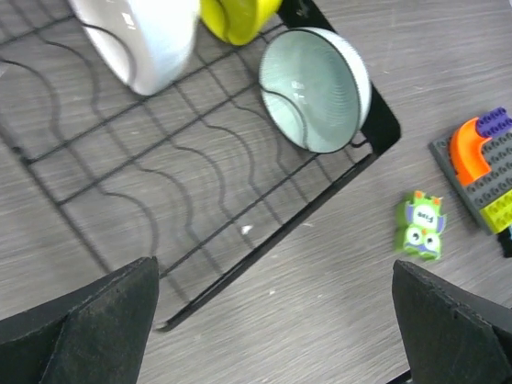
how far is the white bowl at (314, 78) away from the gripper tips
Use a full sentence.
Right now, the white bowl at (314, 78) is 0.264m from the gripper tips.
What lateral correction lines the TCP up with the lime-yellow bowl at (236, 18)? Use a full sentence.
Centering the tool tip on the lime-yellow bowl at (236, 18) calls for a sideways translation of 0.038m to the left.
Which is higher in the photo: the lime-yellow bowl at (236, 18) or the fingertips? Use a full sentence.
The lime-yellow bowl at (236, 18) is higher in the photo.
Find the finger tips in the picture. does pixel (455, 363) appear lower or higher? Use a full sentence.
Pixel (455, 363) is lower in the picture.
